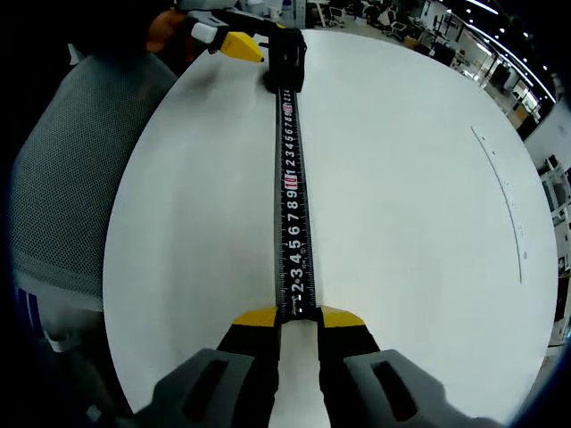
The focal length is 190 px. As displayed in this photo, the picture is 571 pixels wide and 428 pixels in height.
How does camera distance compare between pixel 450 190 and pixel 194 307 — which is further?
pixel 450 190

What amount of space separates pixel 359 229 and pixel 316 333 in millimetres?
88

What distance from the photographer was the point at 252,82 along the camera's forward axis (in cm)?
22.2

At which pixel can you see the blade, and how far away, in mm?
(293,178), 149 mm

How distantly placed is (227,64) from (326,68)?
0.187m

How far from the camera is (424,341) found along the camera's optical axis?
0.112 m

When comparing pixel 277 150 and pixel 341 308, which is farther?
pixel 277 150

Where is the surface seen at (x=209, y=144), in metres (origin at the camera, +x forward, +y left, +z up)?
(0.179, 0.090, 0.080)

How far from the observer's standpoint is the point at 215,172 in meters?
0.166

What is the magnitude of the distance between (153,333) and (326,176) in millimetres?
219

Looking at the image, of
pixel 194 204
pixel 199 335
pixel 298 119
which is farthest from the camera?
pixel 298 119

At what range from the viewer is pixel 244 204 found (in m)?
0.155

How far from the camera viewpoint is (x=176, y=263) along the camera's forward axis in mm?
137

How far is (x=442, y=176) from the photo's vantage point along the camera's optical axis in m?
0.167

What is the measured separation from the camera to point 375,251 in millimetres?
141

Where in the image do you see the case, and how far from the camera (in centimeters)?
[284, 67], 17.2 centimeters

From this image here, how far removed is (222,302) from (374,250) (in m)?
0.127

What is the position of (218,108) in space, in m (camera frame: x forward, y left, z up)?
(0.201, 0.097, 0.144)

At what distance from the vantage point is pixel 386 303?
0.127 m
